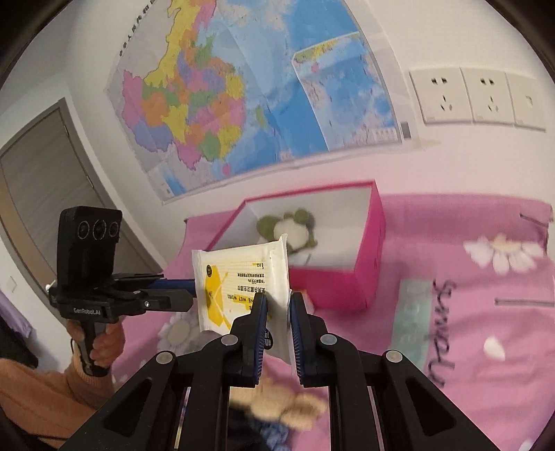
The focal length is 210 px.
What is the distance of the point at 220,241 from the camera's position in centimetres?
40.5

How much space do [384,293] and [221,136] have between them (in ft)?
1.49

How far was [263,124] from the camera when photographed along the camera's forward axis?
367 millimetres

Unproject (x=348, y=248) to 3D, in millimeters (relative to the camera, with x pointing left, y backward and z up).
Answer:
(-117, -353, -8)

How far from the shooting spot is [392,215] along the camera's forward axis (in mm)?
334

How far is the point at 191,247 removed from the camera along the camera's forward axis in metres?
0.66

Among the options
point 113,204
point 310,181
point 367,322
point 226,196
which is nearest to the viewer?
point 367,322

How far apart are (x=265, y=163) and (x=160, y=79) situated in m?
0.39

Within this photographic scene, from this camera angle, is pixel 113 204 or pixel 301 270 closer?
pixel 301 270

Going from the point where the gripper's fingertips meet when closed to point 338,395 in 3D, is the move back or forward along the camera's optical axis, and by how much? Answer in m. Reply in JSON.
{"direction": "back", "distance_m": 0.075}

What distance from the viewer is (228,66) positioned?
0.30 meters

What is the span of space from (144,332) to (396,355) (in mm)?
534

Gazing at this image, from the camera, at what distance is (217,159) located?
49.6 cm

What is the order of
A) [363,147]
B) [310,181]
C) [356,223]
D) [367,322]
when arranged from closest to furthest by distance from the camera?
[367,322]
[363,147]
[356,223]
[310,181]

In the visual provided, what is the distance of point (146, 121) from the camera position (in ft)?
1.71

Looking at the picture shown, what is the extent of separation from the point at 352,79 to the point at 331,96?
4.8 cm

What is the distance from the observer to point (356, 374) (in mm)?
61

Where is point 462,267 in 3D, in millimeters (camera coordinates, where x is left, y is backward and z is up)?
(-264, -225, -35)

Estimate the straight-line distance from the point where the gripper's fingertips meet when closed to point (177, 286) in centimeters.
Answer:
12.9

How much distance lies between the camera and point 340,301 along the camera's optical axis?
0.26 m

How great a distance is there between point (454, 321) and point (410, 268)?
0.11 m

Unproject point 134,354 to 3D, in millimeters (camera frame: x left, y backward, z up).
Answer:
(331, -362, -253)

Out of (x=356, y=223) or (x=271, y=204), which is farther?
(x=271, y=204)

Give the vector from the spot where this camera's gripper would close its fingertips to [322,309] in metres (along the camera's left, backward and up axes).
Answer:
(-0.061, -0.163, -0.058)

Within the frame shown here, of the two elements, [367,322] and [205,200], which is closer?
[367,322]

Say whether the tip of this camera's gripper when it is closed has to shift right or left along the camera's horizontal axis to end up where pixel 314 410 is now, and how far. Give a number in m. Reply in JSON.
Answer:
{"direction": "right", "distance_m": 0.036}

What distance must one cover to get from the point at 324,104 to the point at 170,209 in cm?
77.5
